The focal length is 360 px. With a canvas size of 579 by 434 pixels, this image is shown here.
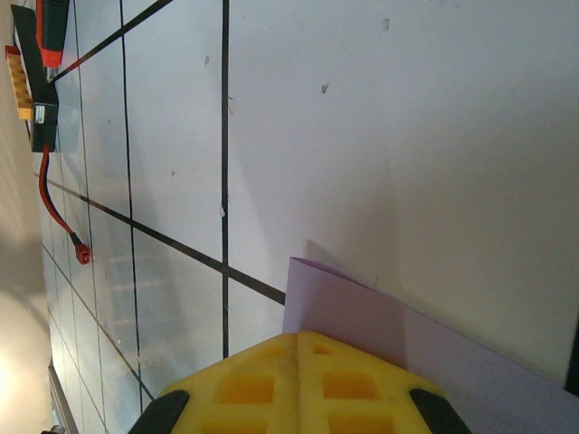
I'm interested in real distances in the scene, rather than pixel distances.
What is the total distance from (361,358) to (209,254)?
7.8 cm

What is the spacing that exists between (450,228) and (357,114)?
3.1 cm

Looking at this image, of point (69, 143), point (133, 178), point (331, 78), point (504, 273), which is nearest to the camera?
point (504, 273)

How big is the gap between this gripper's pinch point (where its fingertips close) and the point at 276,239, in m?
0.03

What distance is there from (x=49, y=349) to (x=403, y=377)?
0.71m

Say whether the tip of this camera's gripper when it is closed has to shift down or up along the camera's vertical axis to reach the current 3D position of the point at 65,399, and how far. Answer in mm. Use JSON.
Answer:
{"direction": "down", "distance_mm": 220}

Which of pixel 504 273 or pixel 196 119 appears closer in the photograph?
pixel 504 273

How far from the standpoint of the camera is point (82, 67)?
0.816ft

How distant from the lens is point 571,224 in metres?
0.05

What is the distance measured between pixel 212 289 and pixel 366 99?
0.302ft

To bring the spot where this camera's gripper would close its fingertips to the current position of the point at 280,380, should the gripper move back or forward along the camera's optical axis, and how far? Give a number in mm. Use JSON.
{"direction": "back", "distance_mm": 26}

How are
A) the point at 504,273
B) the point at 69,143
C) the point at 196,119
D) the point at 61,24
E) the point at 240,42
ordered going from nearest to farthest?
the point at 504,273 < the point at 240,42 < the point at 196,119 < the point at 61,24 < the point at 69,143

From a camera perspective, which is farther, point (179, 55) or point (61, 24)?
point (61, 24)

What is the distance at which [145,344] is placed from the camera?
0.670ft

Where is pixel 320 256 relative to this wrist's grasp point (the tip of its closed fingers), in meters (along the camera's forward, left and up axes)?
(-0.002, -0.006, 0.025)

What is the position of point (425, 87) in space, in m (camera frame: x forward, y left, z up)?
(0.066, -0.025, 0.025)

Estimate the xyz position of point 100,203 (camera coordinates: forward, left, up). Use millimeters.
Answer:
(247, 131, 12)

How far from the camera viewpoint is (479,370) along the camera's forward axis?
63 mm

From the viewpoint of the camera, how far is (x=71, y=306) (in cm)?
38.2

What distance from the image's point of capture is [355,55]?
77 millimetres

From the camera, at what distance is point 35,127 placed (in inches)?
13.18

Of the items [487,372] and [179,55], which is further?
[179,55]

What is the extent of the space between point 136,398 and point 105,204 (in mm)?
128

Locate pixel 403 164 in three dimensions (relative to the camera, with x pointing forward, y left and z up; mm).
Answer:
(71, -23, 11)

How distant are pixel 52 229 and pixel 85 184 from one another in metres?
0.21

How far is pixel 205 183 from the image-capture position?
0.432ft

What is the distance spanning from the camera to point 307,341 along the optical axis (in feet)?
0.27
